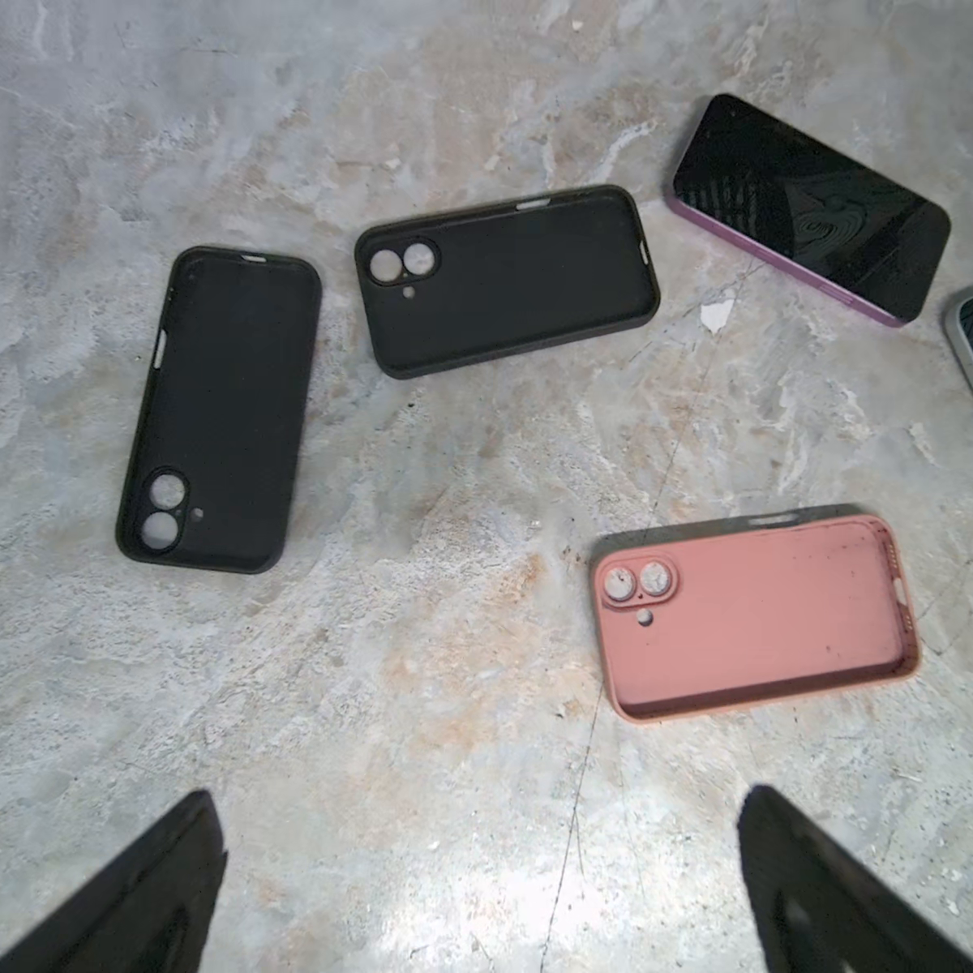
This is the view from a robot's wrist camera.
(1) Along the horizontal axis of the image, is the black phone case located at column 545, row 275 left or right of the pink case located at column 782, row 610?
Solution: left
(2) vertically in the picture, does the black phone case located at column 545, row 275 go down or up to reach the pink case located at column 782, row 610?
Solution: down
